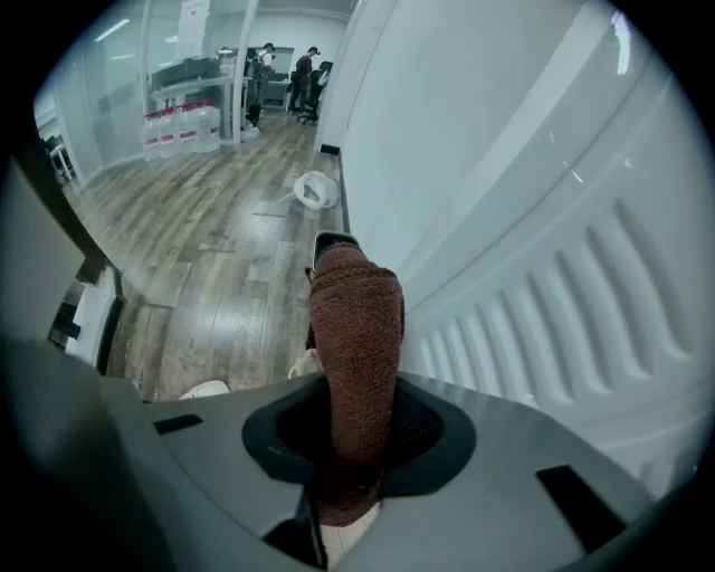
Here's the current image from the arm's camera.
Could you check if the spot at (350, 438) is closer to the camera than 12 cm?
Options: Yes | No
Yes

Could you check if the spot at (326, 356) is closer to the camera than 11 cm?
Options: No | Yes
Yes

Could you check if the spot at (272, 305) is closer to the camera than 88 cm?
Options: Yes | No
Yes

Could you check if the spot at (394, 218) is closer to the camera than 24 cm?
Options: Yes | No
No

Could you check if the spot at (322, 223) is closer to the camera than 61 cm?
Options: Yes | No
No

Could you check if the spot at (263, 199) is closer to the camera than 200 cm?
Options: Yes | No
Yes

